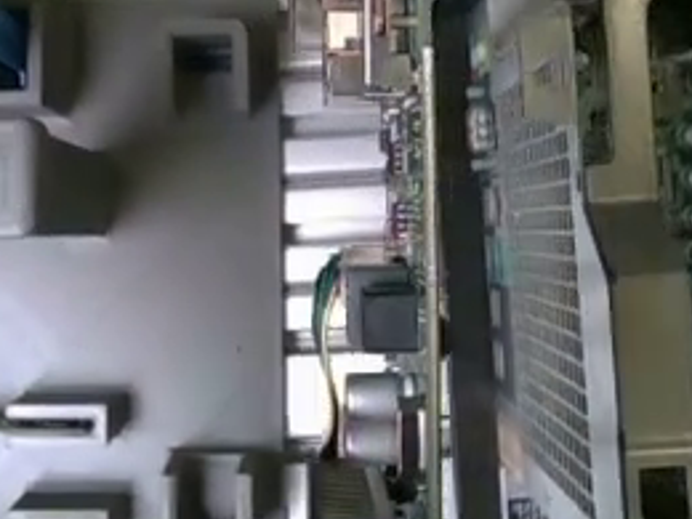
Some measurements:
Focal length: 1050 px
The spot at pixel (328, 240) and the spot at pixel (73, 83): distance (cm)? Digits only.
11.2
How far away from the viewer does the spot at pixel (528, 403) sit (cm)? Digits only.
32.2
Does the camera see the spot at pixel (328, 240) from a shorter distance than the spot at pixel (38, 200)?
no
